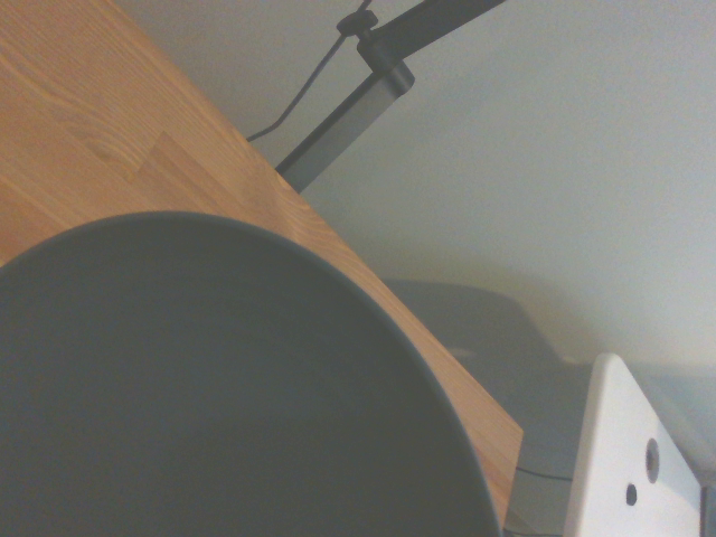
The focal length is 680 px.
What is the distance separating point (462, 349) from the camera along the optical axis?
1.227m

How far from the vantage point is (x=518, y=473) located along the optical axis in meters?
1.600

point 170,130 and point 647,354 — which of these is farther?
point 647,354

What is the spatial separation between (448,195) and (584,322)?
12.67 inches

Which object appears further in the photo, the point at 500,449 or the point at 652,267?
the point at 652,267

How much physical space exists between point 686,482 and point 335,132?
0.927 meters

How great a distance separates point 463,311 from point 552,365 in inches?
7.57

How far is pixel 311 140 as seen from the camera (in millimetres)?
561

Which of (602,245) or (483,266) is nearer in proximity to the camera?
(602,245)

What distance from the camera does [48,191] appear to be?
0.363 metres

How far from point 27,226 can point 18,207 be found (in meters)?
0.010

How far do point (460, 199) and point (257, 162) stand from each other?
1.535 feet

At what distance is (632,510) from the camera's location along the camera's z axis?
3.016ft

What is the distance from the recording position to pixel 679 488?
1.100 metres

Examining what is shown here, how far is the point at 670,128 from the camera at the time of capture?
0.703 meters

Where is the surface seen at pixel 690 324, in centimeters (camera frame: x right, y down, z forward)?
(47.3, 6.7, 96.3)

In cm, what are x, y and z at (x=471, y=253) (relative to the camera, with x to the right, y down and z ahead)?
(17.0, -3.5, 98.5)

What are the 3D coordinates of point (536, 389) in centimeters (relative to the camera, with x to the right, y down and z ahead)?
(33.8, 21.0, 126.4)

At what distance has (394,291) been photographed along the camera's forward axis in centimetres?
114.3

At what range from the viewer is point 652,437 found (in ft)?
3.330

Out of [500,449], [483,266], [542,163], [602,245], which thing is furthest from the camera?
[483,266]

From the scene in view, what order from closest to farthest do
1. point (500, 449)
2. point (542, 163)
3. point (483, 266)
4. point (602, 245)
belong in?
point (500, 449) → point (542, 163) → point (602, 245) → point (483, 266)

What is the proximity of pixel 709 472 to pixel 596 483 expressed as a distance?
2.065 feet
